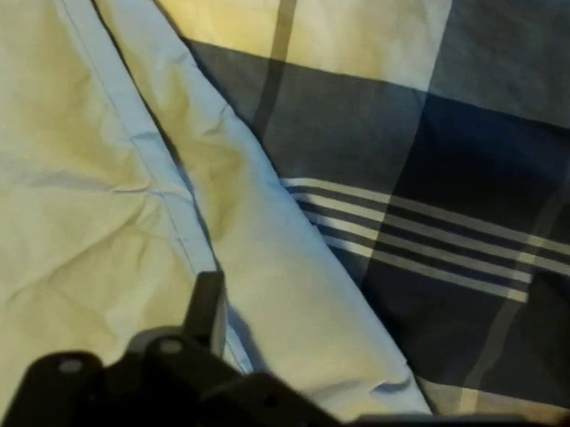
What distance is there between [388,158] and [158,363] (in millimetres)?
216

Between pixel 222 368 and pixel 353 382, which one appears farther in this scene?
pixel 353 382

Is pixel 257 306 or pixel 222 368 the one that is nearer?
pixel 222 368

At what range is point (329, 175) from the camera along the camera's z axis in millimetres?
305

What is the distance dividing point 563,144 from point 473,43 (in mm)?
69

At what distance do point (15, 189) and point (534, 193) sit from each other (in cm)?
28.0

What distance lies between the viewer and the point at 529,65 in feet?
0.942

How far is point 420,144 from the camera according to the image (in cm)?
29.8

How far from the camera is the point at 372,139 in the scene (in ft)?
0.984

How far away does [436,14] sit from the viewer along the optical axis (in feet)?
0.941

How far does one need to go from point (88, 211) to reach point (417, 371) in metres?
0.206

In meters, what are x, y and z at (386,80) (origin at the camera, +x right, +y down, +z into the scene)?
(0.052, -0.069, 0.294)

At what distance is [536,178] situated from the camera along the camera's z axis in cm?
29.6

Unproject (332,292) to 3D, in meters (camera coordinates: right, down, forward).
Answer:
(0.026, 0.043, 0.303)

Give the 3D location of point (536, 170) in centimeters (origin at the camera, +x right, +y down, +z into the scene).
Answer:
(13.0, -2.2, 29.6)

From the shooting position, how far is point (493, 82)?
29.0 cm

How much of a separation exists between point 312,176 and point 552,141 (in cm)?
12.4

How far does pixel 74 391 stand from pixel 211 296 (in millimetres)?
47

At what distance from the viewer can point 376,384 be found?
0.996 feet

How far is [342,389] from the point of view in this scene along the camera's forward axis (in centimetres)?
30.4

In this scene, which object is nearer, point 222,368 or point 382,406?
point 222,368
